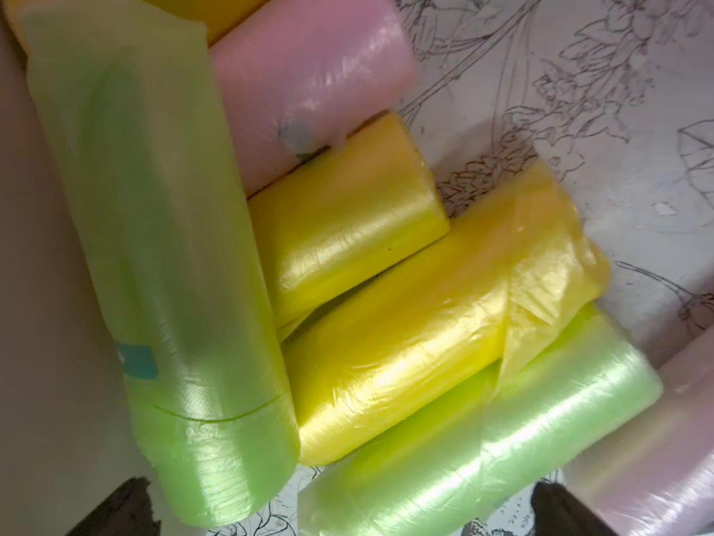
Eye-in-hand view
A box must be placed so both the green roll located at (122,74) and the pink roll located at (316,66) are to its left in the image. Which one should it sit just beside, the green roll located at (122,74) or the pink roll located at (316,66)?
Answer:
the pink roll
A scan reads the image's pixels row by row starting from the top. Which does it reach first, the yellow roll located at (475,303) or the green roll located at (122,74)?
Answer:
the green roll
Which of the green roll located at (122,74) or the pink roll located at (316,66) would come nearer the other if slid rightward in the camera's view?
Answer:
the green roll
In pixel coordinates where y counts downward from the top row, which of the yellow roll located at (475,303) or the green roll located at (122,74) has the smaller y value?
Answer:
the green roll
